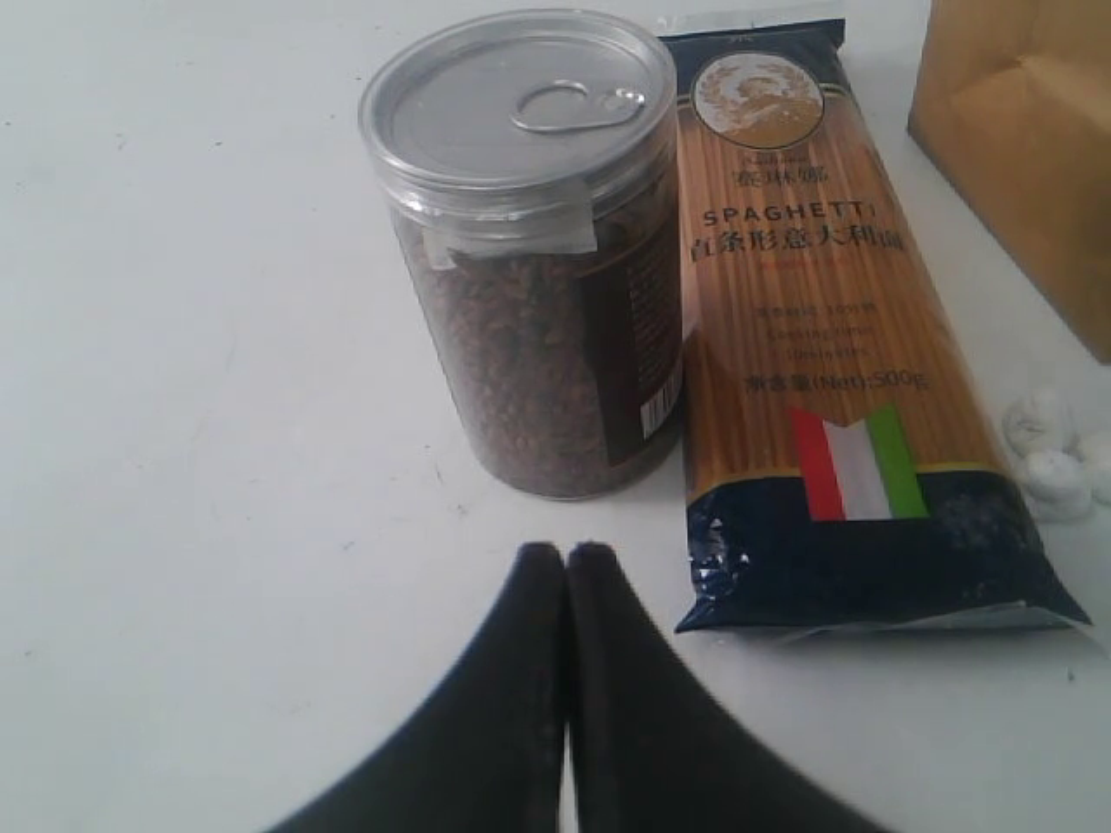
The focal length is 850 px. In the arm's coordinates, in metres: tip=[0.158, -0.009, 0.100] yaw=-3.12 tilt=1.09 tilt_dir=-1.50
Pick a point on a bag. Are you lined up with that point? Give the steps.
Bag: pixel (1012, 96)
Where the gripper would land if lowered vertically: (600, 828)
Error right in the image ≈ 0.141 m
Error up in the image ≈ 0.197 m
Image right, in the arm's axes = (cos(yaw), sin(yaw)) = (cos(-3.12), sin(-3.12)) = (-1.000, -0.022)
Image up, in the arm's axes = (-sin(yaw), cos(yaw)) = (0.022, -1.000)
Move = error right * image right + error up * image up = 0.141 * (-1.000, -0.022) + 0.197 * (0.022, -1.000) = (-0.137, -0.200) m
New position = tip + move = (0.158, -0.009) + (-0.137, -0.200) = (0.021, -0.209) m
Length of the move = sqrt((-0.137)^2 + (-0.200)^2) = 0.242 m
Lined up (within 0.02 m)? 0.242 >= 0.02, so no
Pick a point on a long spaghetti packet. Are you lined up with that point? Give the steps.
Long spaghetti packet: pixel (854, 498)
Where the gripper would land if lowered vertically: (600, 828)
Error right in the image ≈ 0.068 m
Error up in the image ≈ 0.069 m
Image right, in the arm's axes = (cos(yaw), sin(yaw)) = (cos(-3.12), sin(-3.12)) = (-1.000, -0.022)
Image up, in the arm's axes = (-sin(yaw), cos(yaw)) = (0.022, -1.000)
Move = error right * image right + error up * image up = 0.068 * (-1.000, -0.022) + 0.069 * (0.022, -1.000) = (-0.066, -0.070) m
New position = tip + move = (0.158, -0.009) + (-0.066, -0.070) = (0.092, -0.079) m
Length of the move = sqrt((-0.066)^2 + (-0.070)^2) = 0.096 m
Lined up (within 0.02 m)? 0.096 >= 0.02, so no
